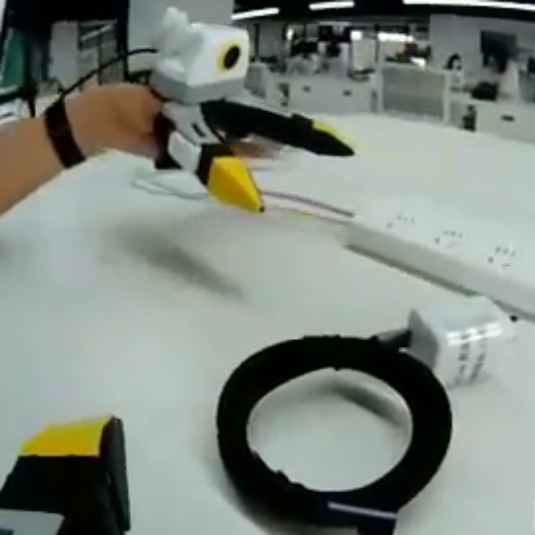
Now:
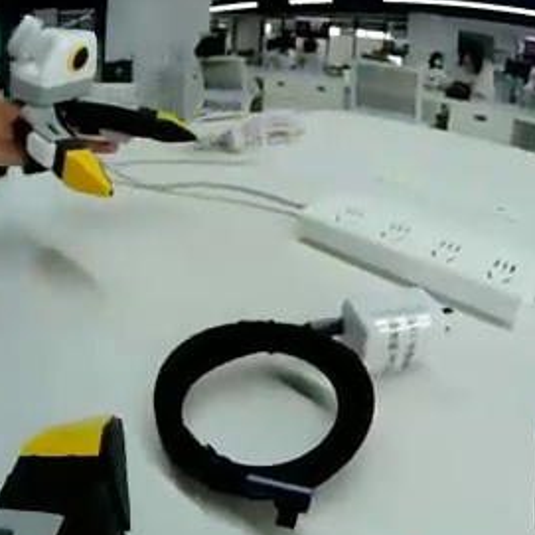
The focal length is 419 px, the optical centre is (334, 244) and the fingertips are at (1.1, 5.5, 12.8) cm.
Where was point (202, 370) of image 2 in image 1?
[266, 388]
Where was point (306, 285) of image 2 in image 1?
[359, 294]
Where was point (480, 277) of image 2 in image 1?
out of view
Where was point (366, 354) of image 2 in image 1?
[436, 366]
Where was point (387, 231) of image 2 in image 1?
[441, 238]
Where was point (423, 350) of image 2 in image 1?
[492, 360]
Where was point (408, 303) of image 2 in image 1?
[474, 312]
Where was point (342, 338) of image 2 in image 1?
[410, 350]
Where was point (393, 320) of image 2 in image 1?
[464, 331]
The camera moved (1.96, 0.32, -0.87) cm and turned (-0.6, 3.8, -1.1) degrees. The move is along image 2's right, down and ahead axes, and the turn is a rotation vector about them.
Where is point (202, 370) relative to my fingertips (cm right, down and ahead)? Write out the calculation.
Match in image 1: (266, 388)
Lens distortion: too large to triangulate
Depth ≈ 19.2 cm
Right of the camera ≈ -6.5 cm
Down from the camera ≈ 6.2 cm
From the fingertips = (right, down, depth) - fingertips = (-6.5, 6.2, 19.2) - (1.1, 5.5, 12.8) = (-7.6, 0.7, 6.4) cm
If I closed now, would that point be between the fingertips? no
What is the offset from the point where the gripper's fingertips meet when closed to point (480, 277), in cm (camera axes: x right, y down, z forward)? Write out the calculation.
Match in image 1: out of view, so can't triangulate
Depth ≈ 27.9 cm
Right of the camera ≈ 10.2 cm
Down from the camera ≈ 2.3 cm
From the fingertips = (right, down, depth) - fingertips = (10.2, 2.3, 27.9) - (1.1, 5.5, 12.8) = (9.1, -3.2, 15.1) cm
If I closed now, would that point be between the fingertips? no
